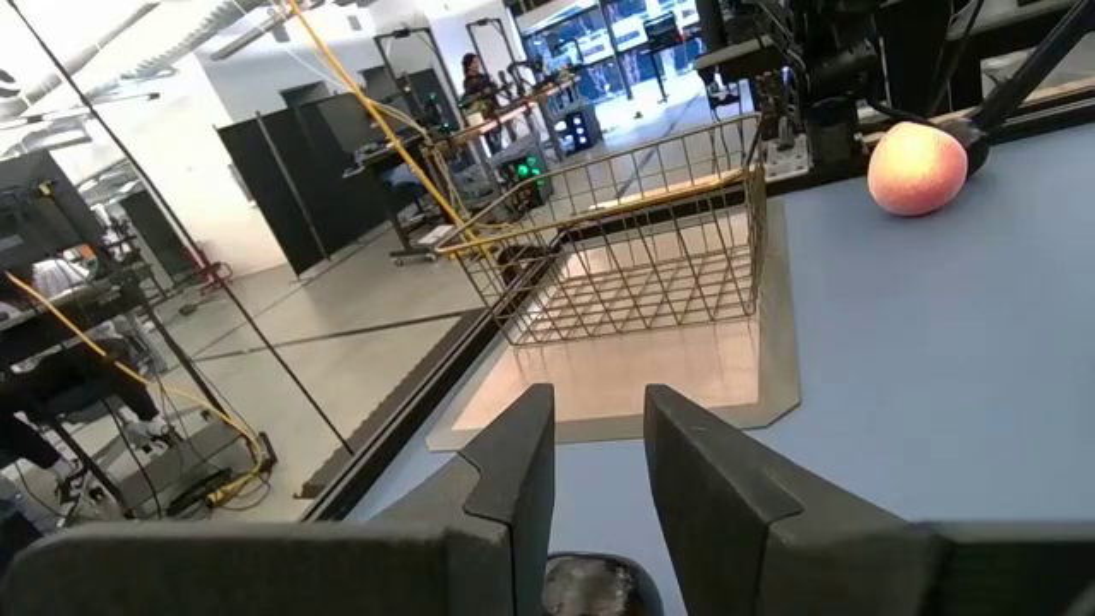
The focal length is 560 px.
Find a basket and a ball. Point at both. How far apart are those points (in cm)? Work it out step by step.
Basket: at (656, 225), depth ~ 75.2 cm
Ball: at (917, 156), depth ~ 47.4 cm
Offset in the image plane ~ 17.6 cm
Depth offset = 75.2 - 47.4 = 27.8 cm
Distance = sqrt(offset in the image plane**2 + depth offset**2) = sqrt(17.6**2 + 27.8**2) = 32.9 cm
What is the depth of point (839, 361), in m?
0.37
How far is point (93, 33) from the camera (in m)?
4.73
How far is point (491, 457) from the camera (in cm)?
7.3
